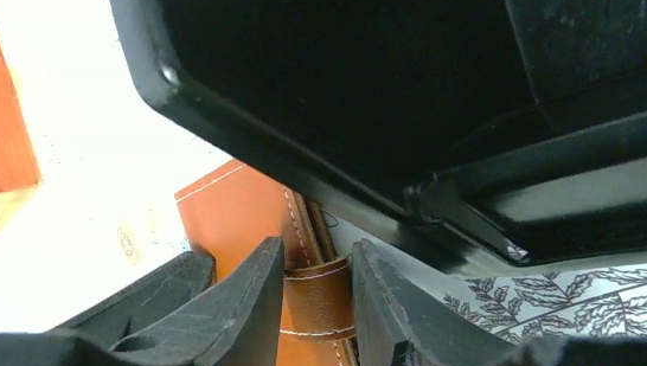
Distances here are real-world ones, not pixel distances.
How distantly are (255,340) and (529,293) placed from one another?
64 mm

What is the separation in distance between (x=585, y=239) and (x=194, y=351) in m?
0.056

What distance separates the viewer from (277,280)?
13.1 cm

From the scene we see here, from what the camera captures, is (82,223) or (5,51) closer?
(82,223)

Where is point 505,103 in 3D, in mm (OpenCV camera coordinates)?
(34, -15, 95)

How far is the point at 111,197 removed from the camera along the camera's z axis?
0.940 feet

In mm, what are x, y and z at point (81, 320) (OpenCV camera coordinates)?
(-88, 50, 183)

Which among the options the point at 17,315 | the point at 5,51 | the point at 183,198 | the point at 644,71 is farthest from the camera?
the point at 17,315

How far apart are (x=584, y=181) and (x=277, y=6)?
0.044 meters

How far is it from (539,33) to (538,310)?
0.200 feet

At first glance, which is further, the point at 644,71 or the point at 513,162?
the point at 644,71

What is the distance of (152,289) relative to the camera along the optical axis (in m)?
0.188

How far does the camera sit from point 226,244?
0.182 meters

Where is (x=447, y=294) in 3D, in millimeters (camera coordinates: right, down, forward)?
(32, 29, 134)

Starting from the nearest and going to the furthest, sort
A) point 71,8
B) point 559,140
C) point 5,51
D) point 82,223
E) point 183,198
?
point 559,140
point 183,198
point 71,8
point 82,223
point 5,51

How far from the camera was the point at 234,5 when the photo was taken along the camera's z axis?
0.202 feet

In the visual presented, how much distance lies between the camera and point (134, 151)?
0.252 m

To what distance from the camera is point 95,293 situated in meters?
0.350

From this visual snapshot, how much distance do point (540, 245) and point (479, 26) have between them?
0.140 ft

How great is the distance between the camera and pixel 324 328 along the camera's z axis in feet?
0.474

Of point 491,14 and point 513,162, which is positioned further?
point 491,14

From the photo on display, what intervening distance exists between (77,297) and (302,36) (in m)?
0.383

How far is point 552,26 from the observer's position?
98mm
